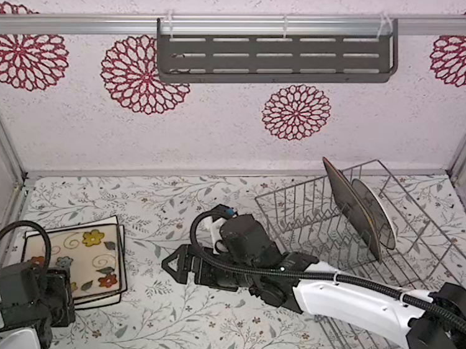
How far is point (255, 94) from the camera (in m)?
1.102
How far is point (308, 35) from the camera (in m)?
0.974
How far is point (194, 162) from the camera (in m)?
1.262
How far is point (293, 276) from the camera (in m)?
0.650
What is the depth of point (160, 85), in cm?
107.5
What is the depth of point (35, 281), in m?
0.760
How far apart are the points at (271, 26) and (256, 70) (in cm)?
9.2
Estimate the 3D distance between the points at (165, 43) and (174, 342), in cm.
61.4
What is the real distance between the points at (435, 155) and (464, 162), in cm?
7.5
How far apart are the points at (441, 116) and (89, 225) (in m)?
0.906
